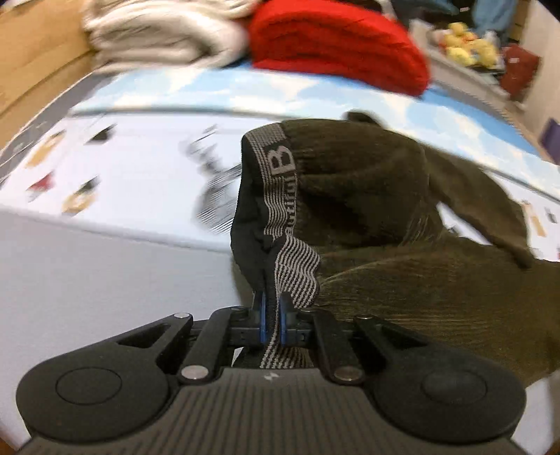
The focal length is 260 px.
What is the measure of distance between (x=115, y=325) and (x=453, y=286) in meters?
0.307

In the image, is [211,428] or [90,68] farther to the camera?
[90,68]

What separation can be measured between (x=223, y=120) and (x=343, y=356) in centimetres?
43.6

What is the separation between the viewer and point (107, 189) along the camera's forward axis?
31.5 centimetres

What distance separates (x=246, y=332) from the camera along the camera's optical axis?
0.096m

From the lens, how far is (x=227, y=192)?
1.059ft

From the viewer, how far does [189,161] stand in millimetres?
354

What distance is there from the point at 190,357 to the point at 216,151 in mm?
347

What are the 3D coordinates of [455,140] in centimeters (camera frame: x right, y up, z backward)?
(42.2, 21.6, -46.6)

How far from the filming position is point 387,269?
0.567ft

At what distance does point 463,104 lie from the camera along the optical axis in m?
0.625

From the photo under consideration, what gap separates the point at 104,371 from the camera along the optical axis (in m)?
0.051

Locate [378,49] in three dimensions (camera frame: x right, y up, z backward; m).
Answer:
(0.308, 0.538, -0.577)

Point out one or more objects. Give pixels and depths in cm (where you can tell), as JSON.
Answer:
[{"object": "white printed bed sheet", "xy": [122, 174], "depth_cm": 33.4}, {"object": "wooden wall", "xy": [31, 59]}, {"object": "red folded garment", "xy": [335, 46], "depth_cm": 60.0}]

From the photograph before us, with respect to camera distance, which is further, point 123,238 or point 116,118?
point 116,118

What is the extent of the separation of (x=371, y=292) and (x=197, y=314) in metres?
0.157

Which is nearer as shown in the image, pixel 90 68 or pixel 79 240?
pixel 79 240

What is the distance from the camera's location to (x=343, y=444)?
3.7 cm
